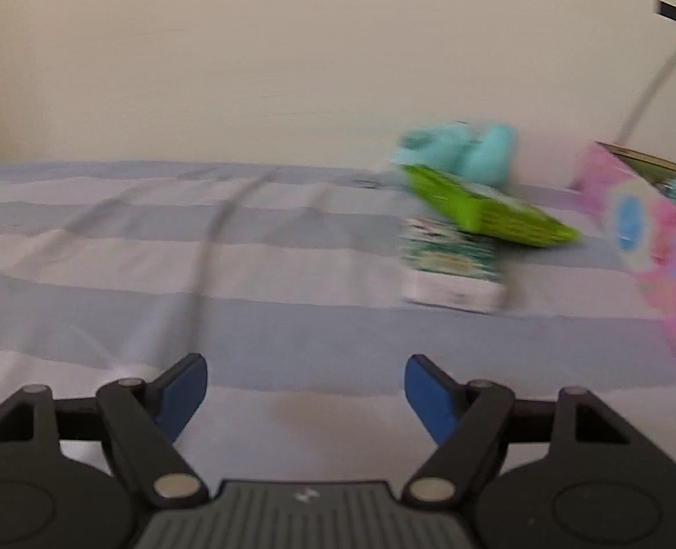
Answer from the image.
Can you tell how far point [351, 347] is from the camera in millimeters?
210 millimeters

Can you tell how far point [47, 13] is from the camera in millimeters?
322 millimeters

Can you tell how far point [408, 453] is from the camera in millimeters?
161 millimeters

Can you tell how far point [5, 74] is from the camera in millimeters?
351 millimeters

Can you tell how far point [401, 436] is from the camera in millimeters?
168 millimeters

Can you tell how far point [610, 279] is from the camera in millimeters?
281 millimeters

